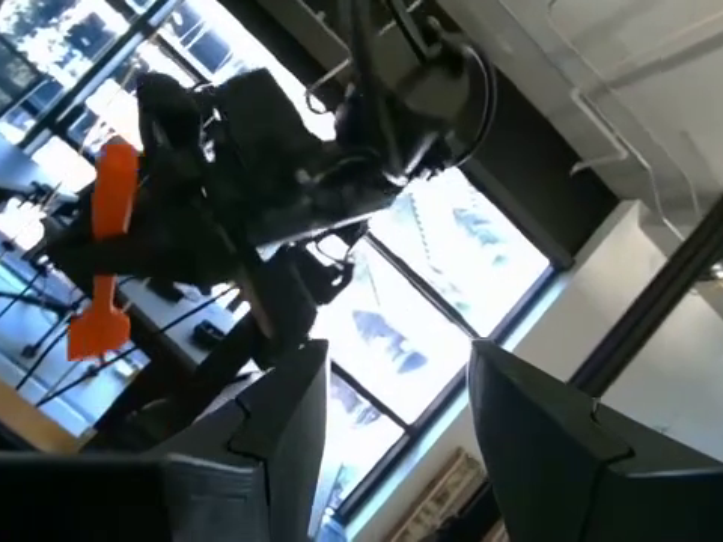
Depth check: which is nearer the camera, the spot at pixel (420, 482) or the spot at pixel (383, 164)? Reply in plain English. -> The spot at pixel (383, 164) sits closer.
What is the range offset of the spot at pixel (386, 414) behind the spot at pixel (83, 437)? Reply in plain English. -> 9.4 ft farther.
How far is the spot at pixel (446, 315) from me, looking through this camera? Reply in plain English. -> It's roughly 11.8 ft from the lens.
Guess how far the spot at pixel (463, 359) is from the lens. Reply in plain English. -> The spot at pixel (463, 359) sits about 11.8 ft away.
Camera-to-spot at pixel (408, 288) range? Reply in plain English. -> It's about 11.7 ft away.
